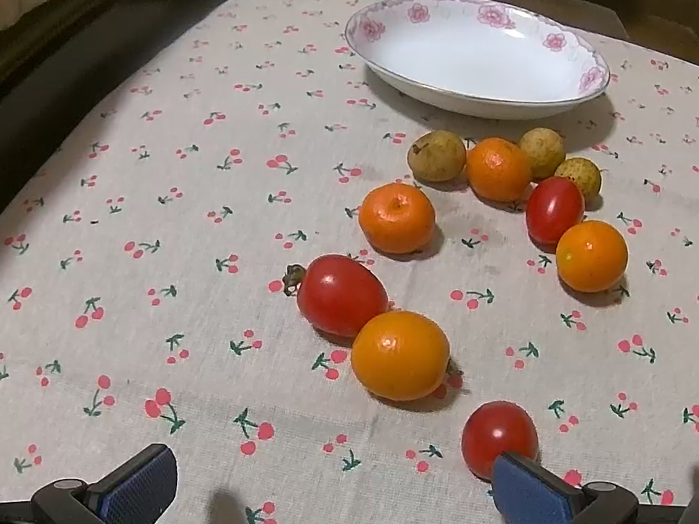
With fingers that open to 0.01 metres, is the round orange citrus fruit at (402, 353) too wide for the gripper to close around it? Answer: Yes
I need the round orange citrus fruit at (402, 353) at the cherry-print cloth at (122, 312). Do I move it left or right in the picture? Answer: Left
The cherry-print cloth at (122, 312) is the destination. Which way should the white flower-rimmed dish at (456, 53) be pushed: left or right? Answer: Left
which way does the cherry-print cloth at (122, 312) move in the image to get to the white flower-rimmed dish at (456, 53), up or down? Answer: Up
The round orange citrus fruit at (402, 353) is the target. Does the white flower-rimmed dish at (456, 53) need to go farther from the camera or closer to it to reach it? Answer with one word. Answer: Closer
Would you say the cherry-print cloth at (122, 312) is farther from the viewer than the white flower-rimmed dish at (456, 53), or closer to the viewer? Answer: Closer
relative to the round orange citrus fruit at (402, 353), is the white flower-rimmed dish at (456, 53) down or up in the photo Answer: Up
